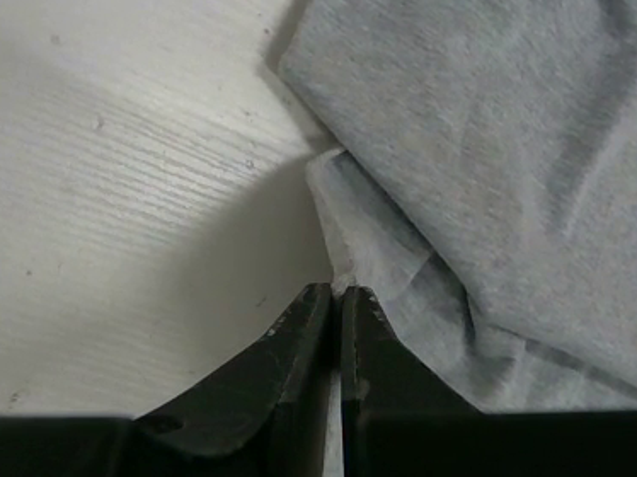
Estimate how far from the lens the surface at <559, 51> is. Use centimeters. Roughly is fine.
Around 28 cm.
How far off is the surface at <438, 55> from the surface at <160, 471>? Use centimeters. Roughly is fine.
Around 22 cm.
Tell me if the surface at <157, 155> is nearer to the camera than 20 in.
Yes.
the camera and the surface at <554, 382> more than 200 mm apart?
Yes.
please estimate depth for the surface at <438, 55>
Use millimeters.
Around 242 mm.
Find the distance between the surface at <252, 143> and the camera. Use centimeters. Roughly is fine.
Around 22 cm.
